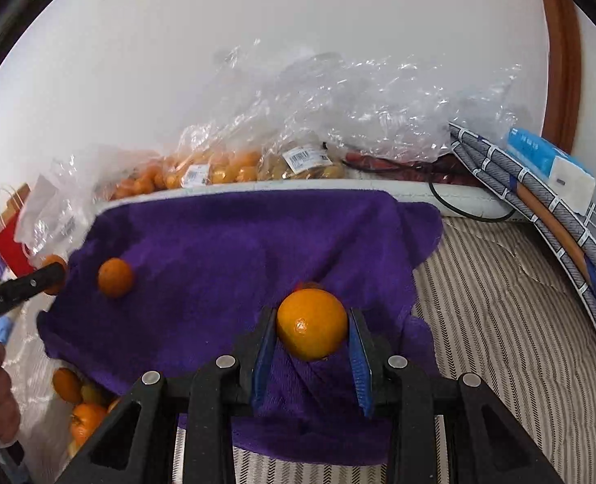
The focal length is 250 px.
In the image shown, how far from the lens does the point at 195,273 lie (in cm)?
21.5

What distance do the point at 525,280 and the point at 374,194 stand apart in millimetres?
170

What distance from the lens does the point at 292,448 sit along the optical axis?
9.3 cm

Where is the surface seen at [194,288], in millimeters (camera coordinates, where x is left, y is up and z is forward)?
(89, -39, 201)

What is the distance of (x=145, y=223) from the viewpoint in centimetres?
27.5

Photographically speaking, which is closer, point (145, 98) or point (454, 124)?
point (454, 124)

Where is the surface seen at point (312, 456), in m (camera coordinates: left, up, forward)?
(-0.005, -0.105, 0.089)

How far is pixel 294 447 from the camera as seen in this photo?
0.093 metres

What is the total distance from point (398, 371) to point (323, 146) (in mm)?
293

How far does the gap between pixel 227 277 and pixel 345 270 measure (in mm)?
98

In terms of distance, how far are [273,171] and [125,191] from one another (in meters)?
0.252

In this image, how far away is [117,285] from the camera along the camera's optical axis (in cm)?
19.0

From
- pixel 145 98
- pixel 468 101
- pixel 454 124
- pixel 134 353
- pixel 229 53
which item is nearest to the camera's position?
pixel 134 353

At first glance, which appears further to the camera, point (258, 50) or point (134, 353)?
point (258, 50)

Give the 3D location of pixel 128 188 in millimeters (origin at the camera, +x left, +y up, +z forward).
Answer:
(277, 89, 336)

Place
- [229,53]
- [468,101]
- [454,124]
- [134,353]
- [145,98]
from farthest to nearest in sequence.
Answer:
[145,98] → [229,53] → [468,101] → [454,124] → [134,353]

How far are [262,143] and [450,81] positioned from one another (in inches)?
11.64

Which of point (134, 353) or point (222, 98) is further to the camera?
point (222, 98)

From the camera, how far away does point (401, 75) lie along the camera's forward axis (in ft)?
0.853

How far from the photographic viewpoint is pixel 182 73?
1.051ft

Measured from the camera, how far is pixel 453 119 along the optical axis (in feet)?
0.871

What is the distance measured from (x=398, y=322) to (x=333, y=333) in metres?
0.047

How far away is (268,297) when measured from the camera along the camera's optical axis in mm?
181
